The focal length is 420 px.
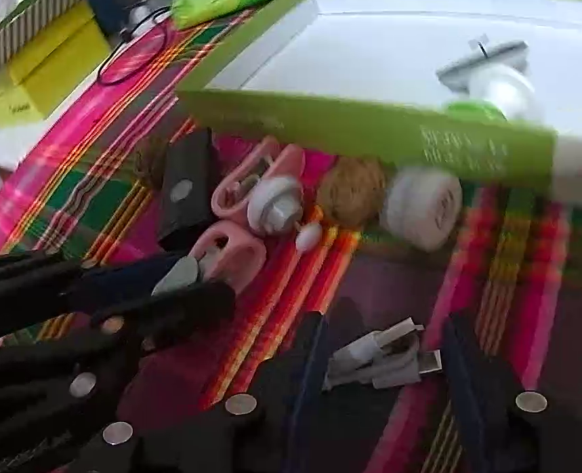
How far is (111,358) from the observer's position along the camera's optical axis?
0.366ft

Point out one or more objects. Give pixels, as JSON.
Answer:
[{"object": "white cable", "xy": [383, 358]}]

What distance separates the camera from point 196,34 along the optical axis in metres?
0.395

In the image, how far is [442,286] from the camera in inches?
5.29

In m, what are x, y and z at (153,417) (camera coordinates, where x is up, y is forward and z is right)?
(-0.070, 0.148, -0.057)

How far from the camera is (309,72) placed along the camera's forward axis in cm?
24.8

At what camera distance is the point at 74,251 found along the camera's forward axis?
24.0cm

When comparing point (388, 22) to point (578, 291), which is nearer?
point (578, 291)

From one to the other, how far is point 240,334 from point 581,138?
138mm

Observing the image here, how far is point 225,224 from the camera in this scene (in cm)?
16.4

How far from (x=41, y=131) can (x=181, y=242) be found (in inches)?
15.53

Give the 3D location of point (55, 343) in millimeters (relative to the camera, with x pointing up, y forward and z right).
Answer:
(-32, 108, -72)

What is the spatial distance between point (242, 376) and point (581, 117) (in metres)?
0.179

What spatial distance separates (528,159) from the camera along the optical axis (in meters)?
0.125

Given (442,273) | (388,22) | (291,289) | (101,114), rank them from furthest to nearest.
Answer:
1. (101,114)
2. (388,22)
3. (291,289)
4. (442,273)

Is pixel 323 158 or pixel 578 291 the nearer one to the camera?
pixel 578 291

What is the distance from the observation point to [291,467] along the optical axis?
72 mm

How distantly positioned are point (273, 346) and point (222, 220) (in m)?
0.058
